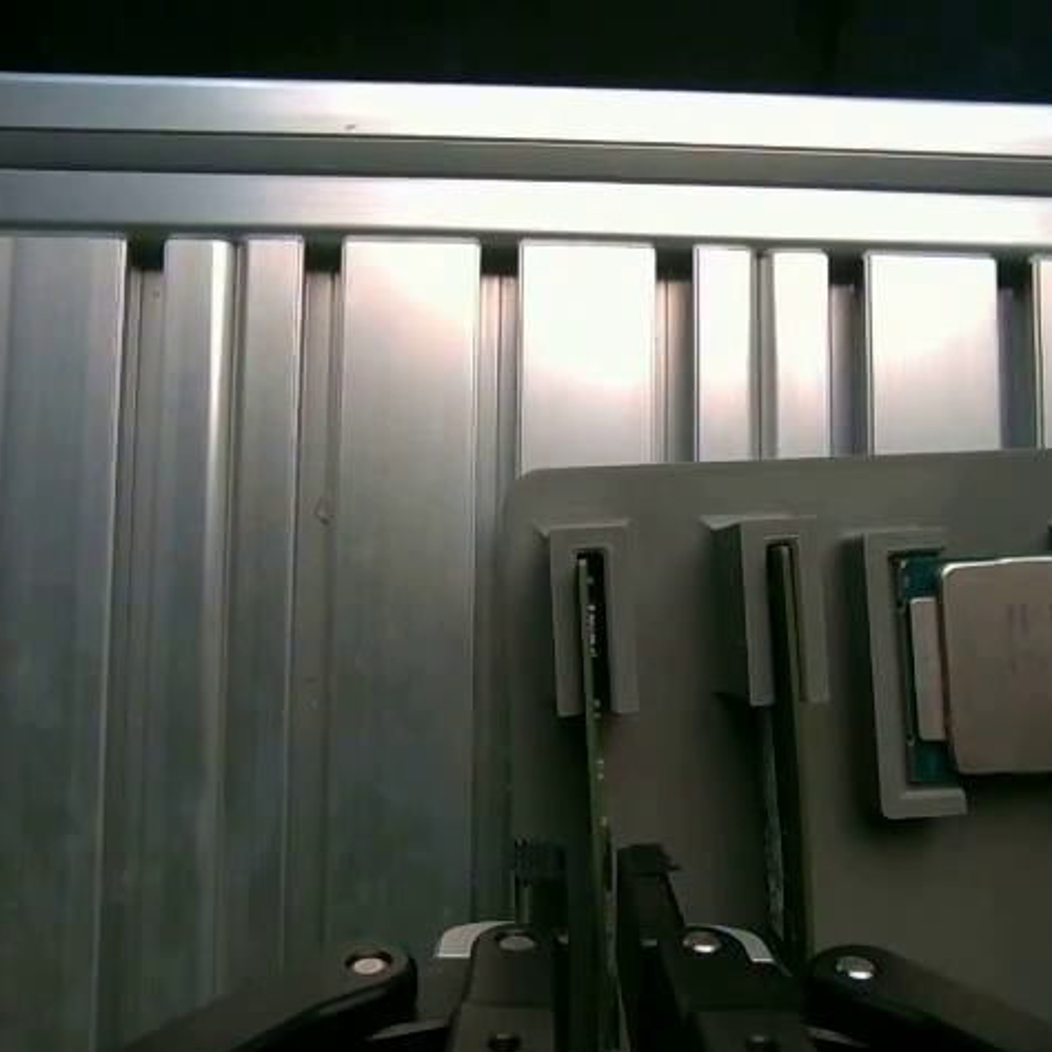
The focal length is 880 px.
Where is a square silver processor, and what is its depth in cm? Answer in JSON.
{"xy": [1030, 626], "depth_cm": 17.5}
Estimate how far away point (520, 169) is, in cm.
20.0
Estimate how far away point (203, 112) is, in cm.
19.5
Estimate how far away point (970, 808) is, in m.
0.19
